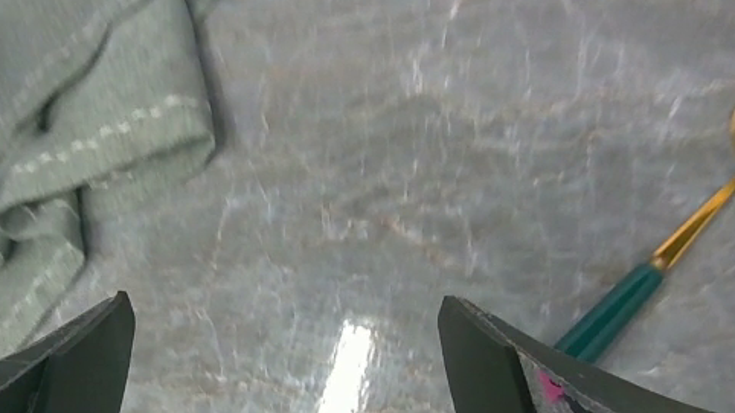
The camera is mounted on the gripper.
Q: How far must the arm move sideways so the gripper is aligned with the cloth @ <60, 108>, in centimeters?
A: 15.0cm left
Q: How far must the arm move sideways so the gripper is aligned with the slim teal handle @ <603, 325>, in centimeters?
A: 12.6cm right
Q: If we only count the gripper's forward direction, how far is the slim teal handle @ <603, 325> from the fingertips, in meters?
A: 0.043m
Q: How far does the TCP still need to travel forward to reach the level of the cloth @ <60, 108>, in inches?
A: 9.2in
